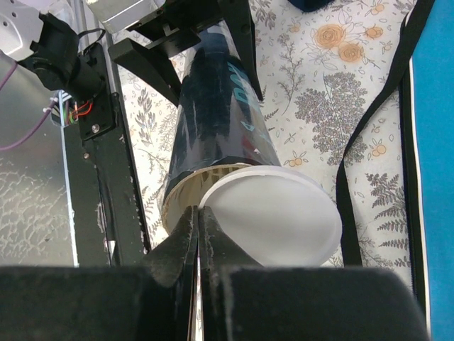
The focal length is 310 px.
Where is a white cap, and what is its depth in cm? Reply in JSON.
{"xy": [274, 209], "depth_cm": 13.6}
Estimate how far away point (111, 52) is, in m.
0.235
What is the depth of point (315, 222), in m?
0.134
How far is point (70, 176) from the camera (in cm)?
53.0
